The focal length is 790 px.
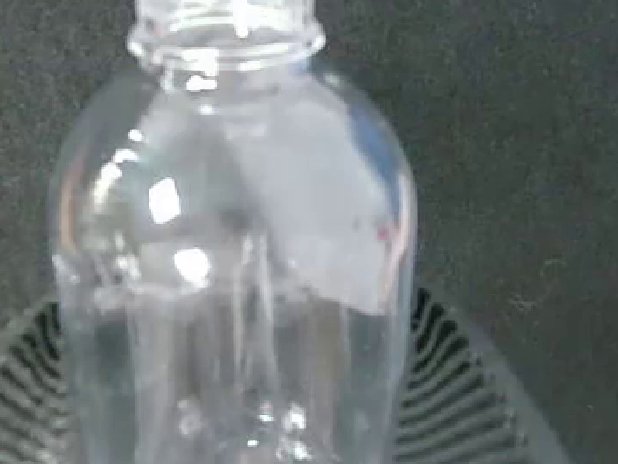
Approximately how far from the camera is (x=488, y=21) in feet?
0.71

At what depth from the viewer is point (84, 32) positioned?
0.691 ft

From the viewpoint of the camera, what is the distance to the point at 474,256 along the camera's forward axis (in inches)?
8.54

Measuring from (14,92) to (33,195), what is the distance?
2.9 centimetres

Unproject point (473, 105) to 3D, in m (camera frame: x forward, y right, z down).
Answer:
(0.217, 0.045, -0.035)

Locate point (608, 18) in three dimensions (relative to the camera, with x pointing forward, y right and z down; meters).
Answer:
(0.220, 0.083, -0.059)

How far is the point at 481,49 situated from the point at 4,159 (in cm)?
13.4

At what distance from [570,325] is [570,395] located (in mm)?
18

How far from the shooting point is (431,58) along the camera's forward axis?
217 millimetres

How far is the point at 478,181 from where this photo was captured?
217 mm

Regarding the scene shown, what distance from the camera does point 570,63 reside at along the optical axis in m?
0.22

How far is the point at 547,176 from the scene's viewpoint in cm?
21.8

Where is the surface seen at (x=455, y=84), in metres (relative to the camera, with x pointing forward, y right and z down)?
(0.217, 0.041, -0.041)

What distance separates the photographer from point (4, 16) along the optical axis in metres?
0.21

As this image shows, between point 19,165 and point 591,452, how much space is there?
171mm

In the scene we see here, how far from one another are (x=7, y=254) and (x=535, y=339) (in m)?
0.14

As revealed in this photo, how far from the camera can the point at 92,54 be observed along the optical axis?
211 mm
